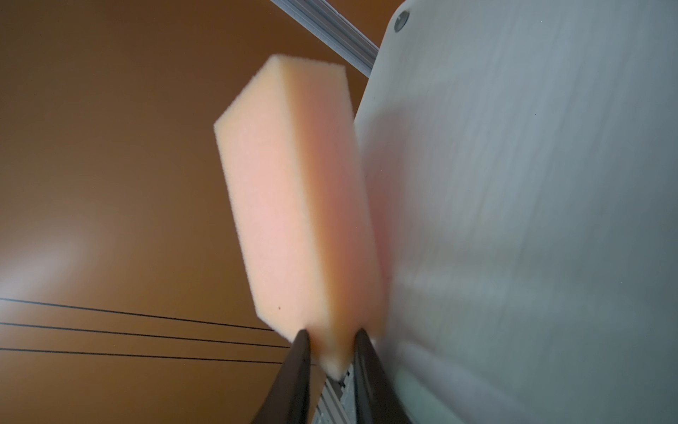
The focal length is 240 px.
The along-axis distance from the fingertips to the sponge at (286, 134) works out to 20 mm.
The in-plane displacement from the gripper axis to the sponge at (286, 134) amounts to 14 mm to the left and 71 mm up.
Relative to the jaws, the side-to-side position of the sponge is 14 mm to the left.
